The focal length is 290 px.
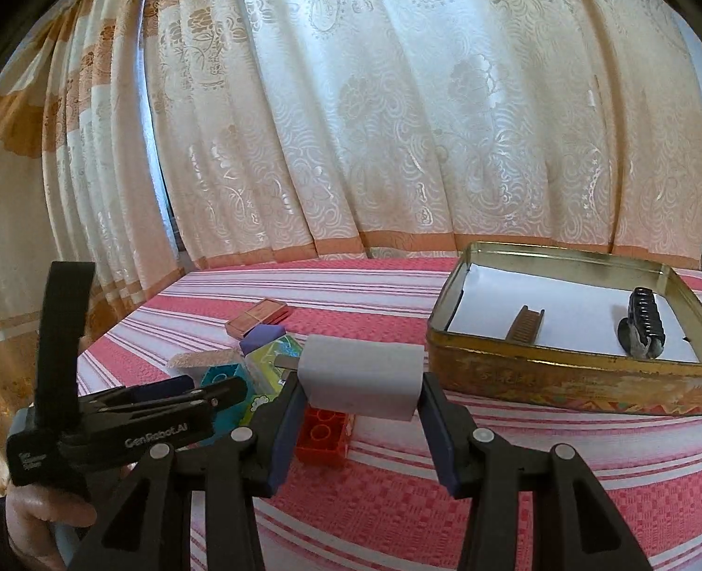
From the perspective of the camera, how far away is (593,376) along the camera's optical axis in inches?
5.08

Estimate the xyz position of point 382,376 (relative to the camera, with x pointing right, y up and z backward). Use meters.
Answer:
(0.011, -0.032, -0.098)

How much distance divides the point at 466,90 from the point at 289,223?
0.368 meters

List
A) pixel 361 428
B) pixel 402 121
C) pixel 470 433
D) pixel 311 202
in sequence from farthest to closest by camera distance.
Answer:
pixel 311 202, pixel 402 121, pixel 361 428, pixel 470 433

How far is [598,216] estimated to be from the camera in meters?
0.300

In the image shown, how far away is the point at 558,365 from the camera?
0.466 feet

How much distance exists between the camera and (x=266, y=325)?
307 millimetres

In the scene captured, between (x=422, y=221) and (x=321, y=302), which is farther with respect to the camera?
(x=422, y=221)

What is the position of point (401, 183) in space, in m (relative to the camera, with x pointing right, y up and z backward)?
(0.075, 0.153, -0.406)

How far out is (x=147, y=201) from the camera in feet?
1.786

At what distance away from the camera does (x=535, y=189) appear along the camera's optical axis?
32.8cm

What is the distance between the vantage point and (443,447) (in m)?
0.073

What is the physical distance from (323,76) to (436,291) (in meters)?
0.393

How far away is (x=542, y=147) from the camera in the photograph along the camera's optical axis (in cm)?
29.8

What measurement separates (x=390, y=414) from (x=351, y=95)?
44.3 centimetres

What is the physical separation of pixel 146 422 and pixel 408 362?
0.399 ft

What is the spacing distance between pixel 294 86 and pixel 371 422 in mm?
461

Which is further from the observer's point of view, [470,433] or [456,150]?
[456,150]

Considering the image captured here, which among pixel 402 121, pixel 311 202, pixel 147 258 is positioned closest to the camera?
pixel 402 121

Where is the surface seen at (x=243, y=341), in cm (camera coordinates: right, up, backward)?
(-11.5, -5.8, -28.8)

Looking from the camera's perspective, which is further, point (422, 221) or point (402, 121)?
point (422, 221)

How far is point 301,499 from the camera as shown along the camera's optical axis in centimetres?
14.0

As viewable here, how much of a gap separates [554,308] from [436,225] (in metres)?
0.221
